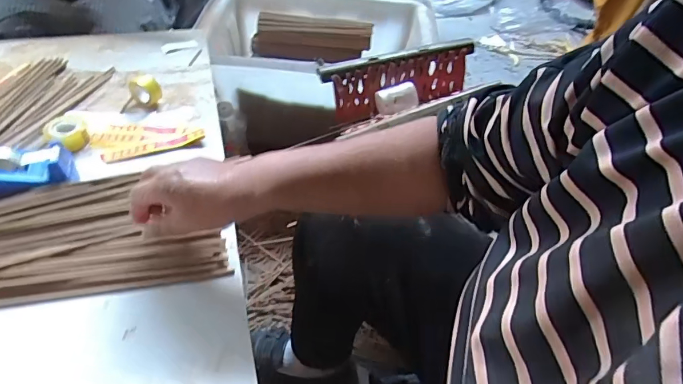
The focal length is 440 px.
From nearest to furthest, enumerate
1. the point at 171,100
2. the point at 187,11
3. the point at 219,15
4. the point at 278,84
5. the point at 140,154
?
the point at 140,154 → the point at 171,100 → the point at 278,84 → the point at 219,15 → the point at 187,11

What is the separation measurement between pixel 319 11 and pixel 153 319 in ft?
3.185

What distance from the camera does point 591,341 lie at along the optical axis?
0.211m

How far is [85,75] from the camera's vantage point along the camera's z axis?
0.612 meters

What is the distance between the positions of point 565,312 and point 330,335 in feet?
1.560

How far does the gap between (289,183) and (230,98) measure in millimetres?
714

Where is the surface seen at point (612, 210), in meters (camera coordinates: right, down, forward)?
(0.125, 0.008, 0.220)

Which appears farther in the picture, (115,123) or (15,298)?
(115,123)

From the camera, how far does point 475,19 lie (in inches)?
69.68

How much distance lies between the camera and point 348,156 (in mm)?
367

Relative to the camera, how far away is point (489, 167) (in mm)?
334

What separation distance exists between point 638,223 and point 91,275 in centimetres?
40.6

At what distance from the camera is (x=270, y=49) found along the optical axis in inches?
46.56

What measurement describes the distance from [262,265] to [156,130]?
1.520 ft

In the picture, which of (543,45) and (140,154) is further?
(543,45)

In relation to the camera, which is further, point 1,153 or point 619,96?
point 1,153

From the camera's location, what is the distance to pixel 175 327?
37.7cm

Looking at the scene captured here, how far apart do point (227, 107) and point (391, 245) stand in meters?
0.636

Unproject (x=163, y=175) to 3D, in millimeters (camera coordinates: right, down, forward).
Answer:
(-150, -14, 354)

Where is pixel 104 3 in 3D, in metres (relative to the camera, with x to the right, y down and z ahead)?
(-0.433, -0.344, 0.738)

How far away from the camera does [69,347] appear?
1.157 feet

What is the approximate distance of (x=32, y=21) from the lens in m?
0.682

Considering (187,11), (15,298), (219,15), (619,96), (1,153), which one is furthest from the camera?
(187,11)
